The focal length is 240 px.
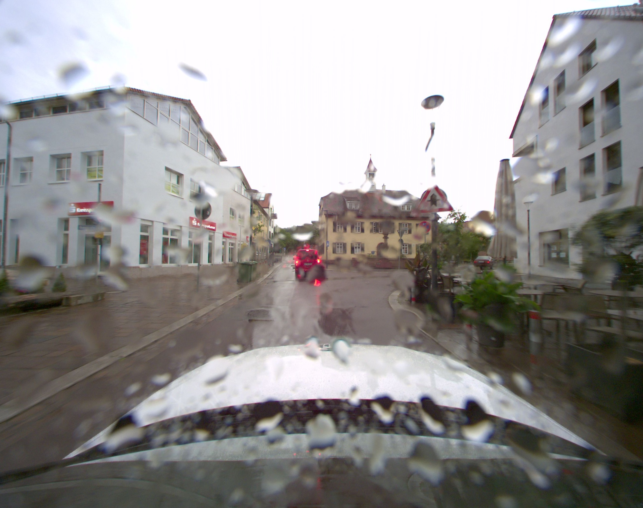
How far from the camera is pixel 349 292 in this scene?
30.5ft

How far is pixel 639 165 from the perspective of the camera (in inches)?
406

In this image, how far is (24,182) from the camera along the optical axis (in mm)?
14267

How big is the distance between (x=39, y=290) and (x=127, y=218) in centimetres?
649

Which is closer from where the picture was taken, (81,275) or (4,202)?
(81,275)

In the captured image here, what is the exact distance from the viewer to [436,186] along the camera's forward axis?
5514 mm

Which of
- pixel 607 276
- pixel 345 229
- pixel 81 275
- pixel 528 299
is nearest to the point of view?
pixel 607 276

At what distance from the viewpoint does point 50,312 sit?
6.08 m

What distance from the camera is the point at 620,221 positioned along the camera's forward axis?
2.23 metres

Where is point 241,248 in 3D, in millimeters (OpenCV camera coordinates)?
(-9874, -481, 28053)

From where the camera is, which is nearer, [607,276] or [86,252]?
[607,276]

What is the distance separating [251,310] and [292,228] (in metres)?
18.3

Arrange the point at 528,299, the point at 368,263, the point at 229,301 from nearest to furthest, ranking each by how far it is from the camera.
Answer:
1. the point at 528,299
2. the point at 229,301
3. the point at 368,263

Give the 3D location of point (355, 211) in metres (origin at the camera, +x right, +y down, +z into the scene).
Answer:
(4.39, -5.92, 35.49)

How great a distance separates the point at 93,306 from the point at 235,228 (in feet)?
70.9

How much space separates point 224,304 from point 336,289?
15.2 ft

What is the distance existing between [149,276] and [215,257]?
20.0 feet

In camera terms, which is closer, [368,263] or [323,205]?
[368,263]

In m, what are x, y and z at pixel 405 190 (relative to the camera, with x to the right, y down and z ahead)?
(1.90, -1.46, 5.71)

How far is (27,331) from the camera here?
14.6 ft

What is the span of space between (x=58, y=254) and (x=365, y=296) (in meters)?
16.7

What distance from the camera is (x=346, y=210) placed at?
3590 centimetres

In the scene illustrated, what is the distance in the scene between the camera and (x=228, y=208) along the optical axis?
2629cm
